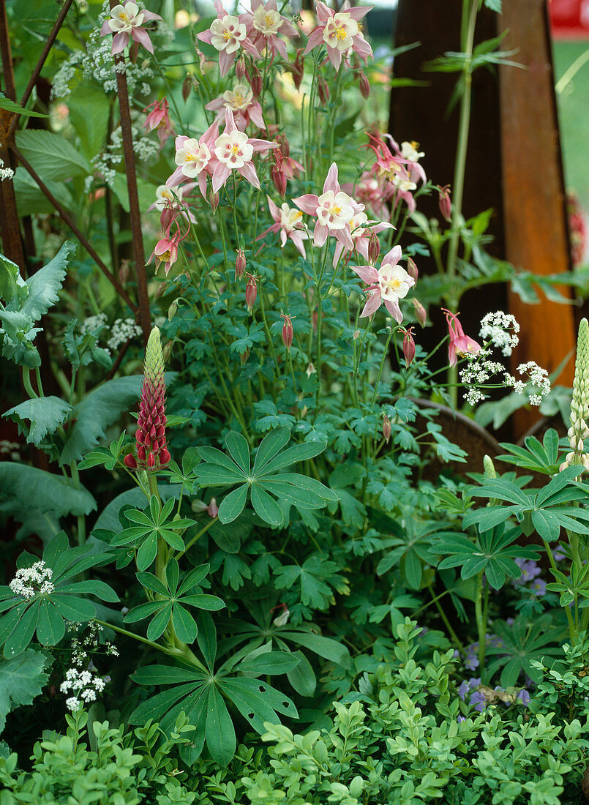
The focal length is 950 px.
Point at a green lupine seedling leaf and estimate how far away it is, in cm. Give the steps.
Position in the image: (263, 476)
Edge pixels: (194, 468), (336, 494)
Size in the image = sqrt((336 - 194)^2 + (494 - 468)^2) = 144 px
True size ≈ 13.4 cm
Depth = focal length * true size / size in the image = 950 * 13.4 / 144 = 88.4 cm
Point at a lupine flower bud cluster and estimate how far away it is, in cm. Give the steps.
Position in the image: (152, 412)
Edge pixels: (147, 468), (155, 327)
Size in the image = sqrt((155 - 147)^2 + (468 - 327)^2) = 141 px
True size ≈ 12.5 cm
Depth = focal length * true size / size in the image = 950 * 12.5 / 141 = 84.2 cm
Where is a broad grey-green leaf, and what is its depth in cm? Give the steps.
Position in the image: (99, 415)
Edge pixels: (61, 460), (135, 375)
Size in the image = sqrt((135 - 61)^2 + (460 - 375)^2) = 113 px
True size ≈ 11.7 cm
Depth = focal length * true size / size in the image = 950 * 11.7 / 113 = 98.4 cm
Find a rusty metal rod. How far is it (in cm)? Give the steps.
Position in the image: (132, 198)
Edge pixels: (113, 0), (146, 340)
Size in the image = sqrt((146 - 113)^2 + (340 - 0)^2) = 342 px
True size ≈ 36.9 cm
Depth = focal length * true size / size in the image = 950 * 36.9 / 342 = 102.5 cm
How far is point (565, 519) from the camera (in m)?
0.864
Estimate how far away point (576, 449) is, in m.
0.912
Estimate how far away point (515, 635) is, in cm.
98.8
